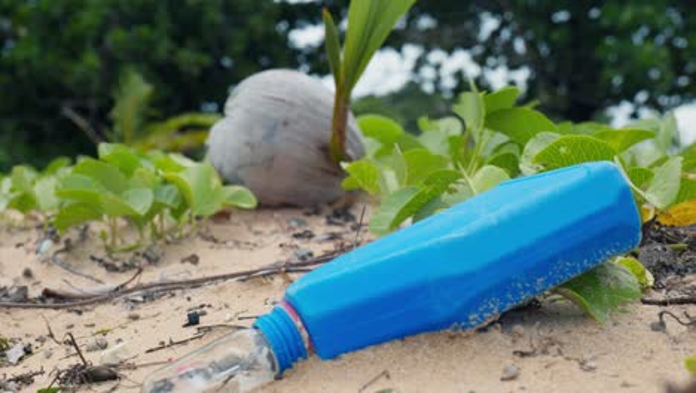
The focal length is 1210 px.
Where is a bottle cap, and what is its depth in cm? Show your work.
Pixel: (281, 337)
Edges: (269, 313), (295, 360)
Span in the image = sqrt((295 - 269)^2 + (360 - 313)^2) = 54 px
Actual span: about 3.8 cm
Distance = focal length * actual span / span in the image = 1210 * 3.8 / 54 = 85.1 cm
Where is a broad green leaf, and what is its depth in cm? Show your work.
Pixel: (409, 201)
Edges: (371, 228), (457, 171)
Span in the image = sqrt((457 - 371)^2 + (228 - 171)^2) = 103 px
Actual span: about 9.0 cm
Distance = focal length * actual span / span in the image = 1210 * 9.0 / 103 = 105.7 cm
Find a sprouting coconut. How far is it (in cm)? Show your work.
Pixel: (281, 140)
Edges: (229, 97), (342, 191)
Span in the image = sqrt((342 - 229)^2 + (191 - 97)^2) = 147 px
Actual span: about 17.3 cm
Distance = focal length * actual span / span in the image = 1210 * 17.3 / 147 = 142.4 cm
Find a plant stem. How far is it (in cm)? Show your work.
Pixel: (339, 124)
Edges: (336, 164), (341, 85)
Span in the image = sqrt((341 - 336)^2 + (164 - 85)^2) = 79 px
Actual span: about 8.9 cm
Distance = focal length * actual span / span in the image = 1210 * 8.9 / 79 = 136.3 cm
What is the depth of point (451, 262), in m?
0.847
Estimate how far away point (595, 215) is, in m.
0.850
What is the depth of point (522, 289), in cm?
86.4
